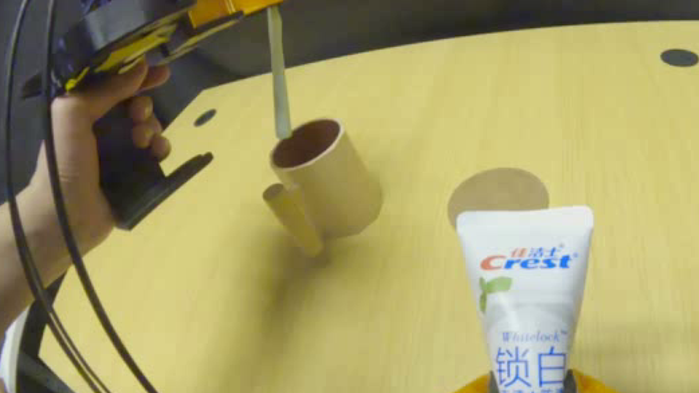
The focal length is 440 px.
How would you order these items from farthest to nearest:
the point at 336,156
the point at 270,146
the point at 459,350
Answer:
the point at 270,146, the point at 336,156, the point at 459,350

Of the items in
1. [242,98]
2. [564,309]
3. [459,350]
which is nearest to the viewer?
[564,309]

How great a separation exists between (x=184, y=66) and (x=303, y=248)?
79.8 cm

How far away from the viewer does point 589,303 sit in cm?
26.0

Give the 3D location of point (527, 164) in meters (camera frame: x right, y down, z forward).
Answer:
(0.172, -0.036, 0.392)

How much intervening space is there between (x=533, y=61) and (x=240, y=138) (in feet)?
1.560

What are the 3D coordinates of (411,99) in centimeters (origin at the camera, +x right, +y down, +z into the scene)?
(8.0, -14.9, 57.9)

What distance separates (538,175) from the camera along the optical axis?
0.374 m

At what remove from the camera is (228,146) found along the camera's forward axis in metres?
0.697

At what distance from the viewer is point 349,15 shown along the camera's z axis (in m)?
0.777

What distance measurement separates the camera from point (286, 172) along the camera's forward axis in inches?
14.94

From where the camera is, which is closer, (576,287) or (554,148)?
(576,287)

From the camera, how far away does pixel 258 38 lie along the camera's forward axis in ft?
2.960

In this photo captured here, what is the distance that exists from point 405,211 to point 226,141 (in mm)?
423

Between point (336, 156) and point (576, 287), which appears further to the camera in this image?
point (336, 156)

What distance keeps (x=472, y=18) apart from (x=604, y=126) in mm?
413

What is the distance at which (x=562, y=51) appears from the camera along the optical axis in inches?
20.99

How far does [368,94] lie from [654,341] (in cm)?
53.9

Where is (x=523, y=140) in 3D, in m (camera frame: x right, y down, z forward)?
(0.180, -0.068, 0.421)

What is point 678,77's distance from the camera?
0.392 meters

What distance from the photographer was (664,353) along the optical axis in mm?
205

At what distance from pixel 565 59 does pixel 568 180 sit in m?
0.275

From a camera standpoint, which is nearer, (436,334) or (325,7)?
(436,334)
